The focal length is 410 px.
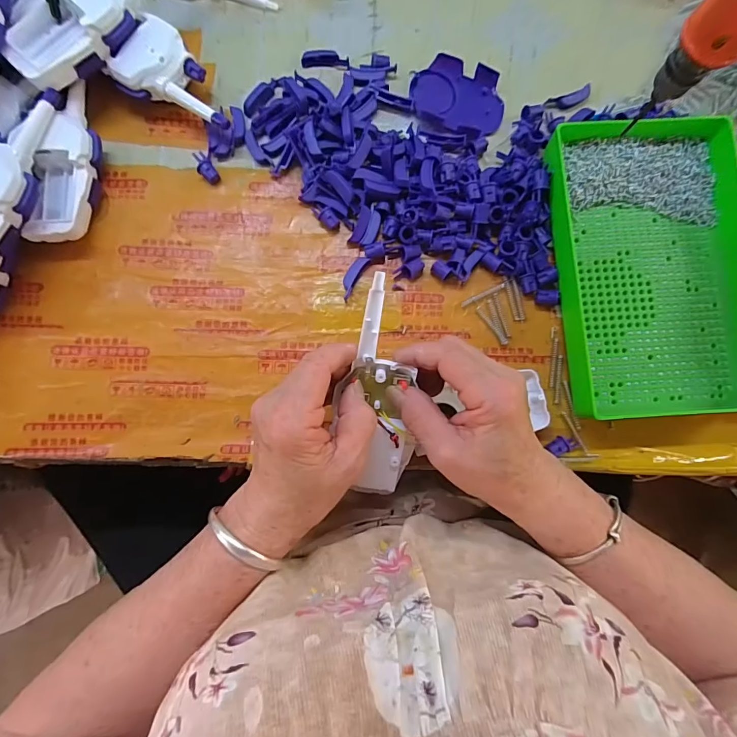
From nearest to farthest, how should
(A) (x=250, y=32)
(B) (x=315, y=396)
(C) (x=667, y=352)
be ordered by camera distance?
1. (B) (x=315, y=396)
2. (C) (x=667, y=352)
3. (A) (x=250, y=32)

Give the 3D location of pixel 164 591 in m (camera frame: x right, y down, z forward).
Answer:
(-0.128, 0.139, 0.256)

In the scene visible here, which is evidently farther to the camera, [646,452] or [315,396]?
[646,452]

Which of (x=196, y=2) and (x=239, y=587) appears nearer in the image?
(x=239, y=587)

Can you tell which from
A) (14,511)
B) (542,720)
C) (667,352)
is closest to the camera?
(542,720)

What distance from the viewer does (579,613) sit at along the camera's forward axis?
208 mm

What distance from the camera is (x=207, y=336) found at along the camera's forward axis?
348mm

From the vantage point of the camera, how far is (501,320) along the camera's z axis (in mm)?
350

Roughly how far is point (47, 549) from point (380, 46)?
0.906m

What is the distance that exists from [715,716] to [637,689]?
0.153 ft

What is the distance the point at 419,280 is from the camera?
1.173 feet

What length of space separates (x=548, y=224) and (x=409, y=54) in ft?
0.675

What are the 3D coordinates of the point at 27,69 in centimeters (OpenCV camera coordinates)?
(-27.2, -23.8, 32.6)

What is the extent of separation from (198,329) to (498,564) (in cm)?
29.1

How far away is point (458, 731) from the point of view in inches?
6.61

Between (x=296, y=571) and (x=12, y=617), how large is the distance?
72.5 centimetres

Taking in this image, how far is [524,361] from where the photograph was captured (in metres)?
0.351

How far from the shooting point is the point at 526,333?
13.88 inches

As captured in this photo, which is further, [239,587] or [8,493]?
[8,493]

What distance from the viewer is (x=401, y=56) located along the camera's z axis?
38.0 cm

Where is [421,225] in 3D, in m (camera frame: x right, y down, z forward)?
(0.046, -0.125, 0.357)

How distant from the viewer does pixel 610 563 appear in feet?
0.880

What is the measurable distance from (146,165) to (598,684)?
47.9cm
